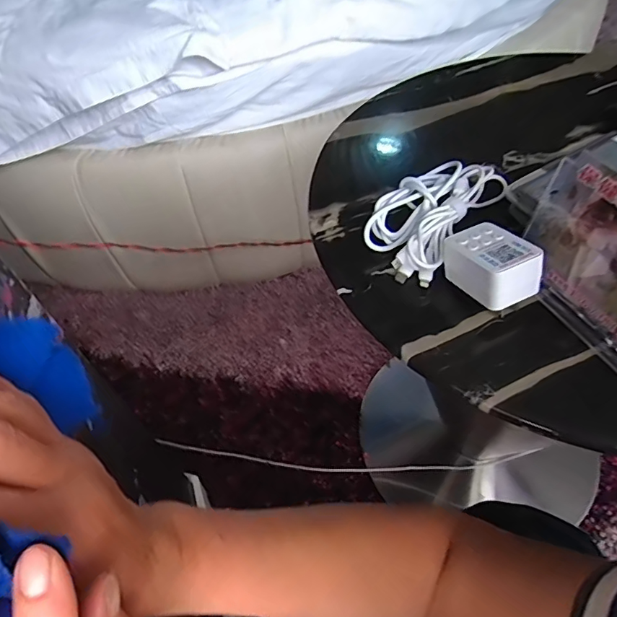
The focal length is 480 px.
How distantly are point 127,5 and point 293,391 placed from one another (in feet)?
2.173

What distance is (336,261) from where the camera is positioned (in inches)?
15.18

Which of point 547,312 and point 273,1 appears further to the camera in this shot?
point 273,1

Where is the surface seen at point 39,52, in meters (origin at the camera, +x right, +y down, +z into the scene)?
(-0.386, -0.367, 0.684)

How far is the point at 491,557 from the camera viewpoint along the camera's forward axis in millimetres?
313

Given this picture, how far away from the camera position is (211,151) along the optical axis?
800mm

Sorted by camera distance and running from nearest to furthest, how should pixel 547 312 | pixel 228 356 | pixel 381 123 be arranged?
pixel 547 312 < pixel 381 123 < pixel 228 356

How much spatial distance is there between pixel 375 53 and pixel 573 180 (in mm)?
582

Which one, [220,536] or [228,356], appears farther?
[228,356]

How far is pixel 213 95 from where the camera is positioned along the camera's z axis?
75.0cm

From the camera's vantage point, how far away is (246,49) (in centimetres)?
70.6

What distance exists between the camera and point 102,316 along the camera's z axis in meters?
1.022

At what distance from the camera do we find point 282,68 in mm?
744

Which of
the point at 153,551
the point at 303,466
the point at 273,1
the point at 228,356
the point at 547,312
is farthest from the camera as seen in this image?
the point at 228,356

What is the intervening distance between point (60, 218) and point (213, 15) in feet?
1.450

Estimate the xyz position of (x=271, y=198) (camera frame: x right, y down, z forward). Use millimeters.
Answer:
(-63, -190, 822)

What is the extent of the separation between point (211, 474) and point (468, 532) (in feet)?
1.791

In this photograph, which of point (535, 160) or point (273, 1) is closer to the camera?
point (535, 160)

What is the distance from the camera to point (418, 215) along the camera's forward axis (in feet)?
1.292

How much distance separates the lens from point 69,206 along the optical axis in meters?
0.849

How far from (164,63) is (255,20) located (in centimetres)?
14.5

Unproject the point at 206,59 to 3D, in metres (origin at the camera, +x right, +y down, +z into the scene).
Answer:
(-0.144, -0.351, 0.673)

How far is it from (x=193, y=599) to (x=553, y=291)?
300 millimetres
